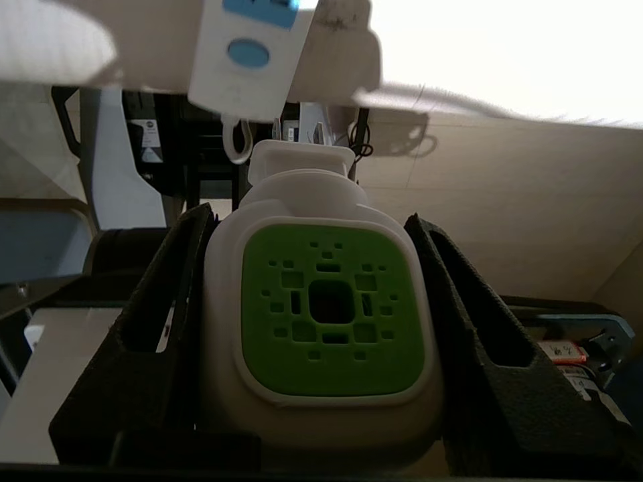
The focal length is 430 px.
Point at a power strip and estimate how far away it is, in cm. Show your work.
Location: (246, 59)
Opposite edges: (197, 44), (297, 62)
Span in the image = √((297 - 197)² + (62 - 44)²) = 102 px
Real span ≈ 5.9 cm
Distance = focal length × real span / span in the image = 430 × 5.9 / 102 = 24.9 cm
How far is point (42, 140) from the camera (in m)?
1.132
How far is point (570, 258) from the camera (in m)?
1.355
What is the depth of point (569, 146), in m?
1.037
